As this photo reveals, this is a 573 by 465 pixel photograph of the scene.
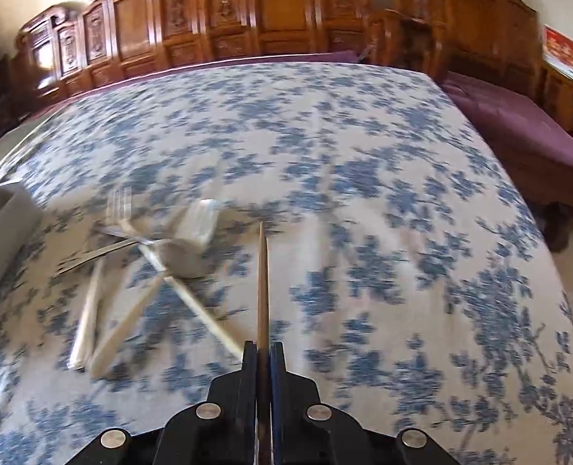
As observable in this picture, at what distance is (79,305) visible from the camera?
0.197 metres

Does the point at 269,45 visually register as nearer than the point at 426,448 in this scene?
No

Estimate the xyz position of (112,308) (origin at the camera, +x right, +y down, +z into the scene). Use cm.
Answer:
(-12.9, 5.3, 19.4)

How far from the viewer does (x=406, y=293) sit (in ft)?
0.632

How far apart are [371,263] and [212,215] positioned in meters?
0.128

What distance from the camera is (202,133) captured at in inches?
14.66

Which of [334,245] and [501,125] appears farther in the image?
[501,125]

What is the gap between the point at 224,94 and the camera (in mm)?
479

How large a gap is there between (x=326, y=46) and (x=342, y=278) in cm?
120.9

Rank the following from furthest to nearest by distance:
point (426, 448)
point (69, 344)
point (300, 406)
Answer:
point (69, 344)
point (300, 406)
point (426, 448)

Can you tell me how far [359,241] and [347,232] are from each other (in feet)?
0.043

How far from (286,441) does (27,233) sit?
368 millimetres

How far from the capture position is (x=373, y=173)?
11.40 inches

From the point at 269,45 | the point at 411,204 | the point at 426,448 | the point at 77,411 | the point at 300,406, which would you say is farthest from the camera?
the point at 269,45

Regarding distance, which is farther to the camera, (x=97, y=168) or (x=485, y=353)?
(x=97, y=168)

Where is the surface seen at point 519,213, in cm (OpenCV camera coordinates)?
(24.2, -3.0, 24.9)

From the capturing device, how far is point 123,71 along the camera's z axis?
122.4 cm

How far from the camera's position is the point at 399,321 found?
0.178 metres

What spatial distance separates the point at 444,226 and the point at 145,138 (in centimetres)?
38.7

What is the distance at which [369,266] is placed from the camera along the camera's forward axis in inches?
8.30

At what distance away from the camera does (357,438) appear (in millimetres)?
63

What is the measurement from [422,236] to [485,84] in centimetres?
113.2

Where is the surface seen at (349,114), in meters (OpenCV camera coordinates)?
(0.086, -0.162, 0.389)
